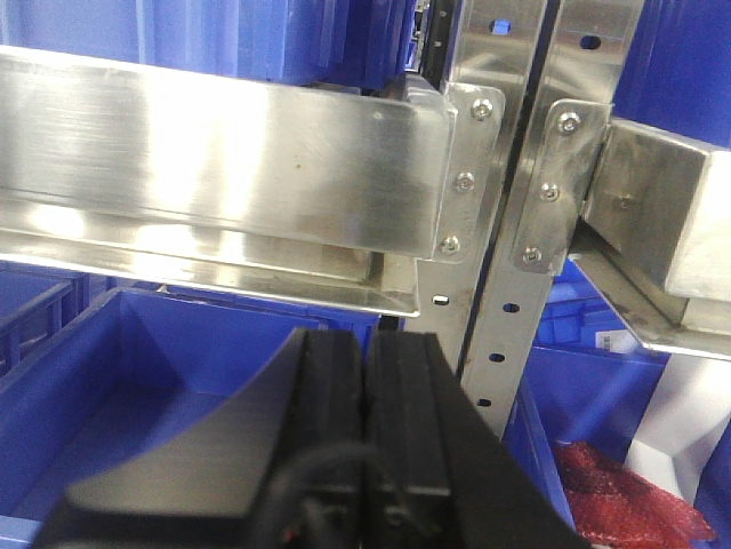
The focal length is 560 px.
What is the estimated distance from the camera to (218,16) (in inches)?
10.37

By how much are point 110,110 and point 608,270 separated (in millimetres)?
296

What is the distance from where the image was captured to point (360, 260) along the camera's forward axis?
11.20 inches

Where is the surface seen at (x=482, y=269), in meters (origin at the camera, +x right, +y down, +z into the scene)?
(0.097, 0.015, 0.421)

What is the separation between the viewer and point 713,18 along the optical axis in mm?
454

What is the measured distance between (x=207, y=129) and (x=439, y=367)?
18.1 cm

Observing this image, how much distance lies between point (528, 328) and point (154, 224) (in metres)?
0.299

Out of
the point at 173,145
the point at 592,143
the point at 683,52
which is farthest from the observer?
the point at 683,52

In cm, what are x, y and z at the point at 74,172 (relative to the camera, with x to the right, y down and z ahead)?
(-12.6, -3.5, 25.7)

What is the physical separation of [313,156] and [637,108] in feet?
1.472

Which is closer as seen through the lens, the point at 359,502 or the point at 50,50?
the point at 359,502

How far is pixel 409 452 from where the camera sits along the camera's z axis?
0.255ft

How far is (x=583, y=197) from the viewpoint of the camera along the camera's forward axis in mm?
379

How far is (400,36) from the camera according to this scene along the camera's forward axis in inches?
35.96

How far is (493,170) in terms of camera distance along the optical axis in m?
0.376

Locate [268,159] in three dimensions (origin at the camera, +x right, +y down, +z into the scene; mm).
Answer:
(-37, -40, 250)

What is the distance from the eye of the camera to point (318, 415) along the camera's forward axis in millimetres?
86

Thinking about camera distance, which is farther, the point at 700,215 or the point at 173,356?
the point at 173,356

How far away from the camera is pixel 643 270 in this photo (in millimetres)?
299

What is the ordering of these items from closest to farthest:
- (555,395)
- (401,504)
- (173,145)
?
(401,504), (173,145), (555,395)

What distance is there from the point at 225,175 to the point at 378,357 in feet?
0.567

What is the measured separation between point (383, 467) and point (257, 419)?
1.9 centimetres

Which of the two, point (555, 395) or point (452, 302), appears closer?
point (452, 302)
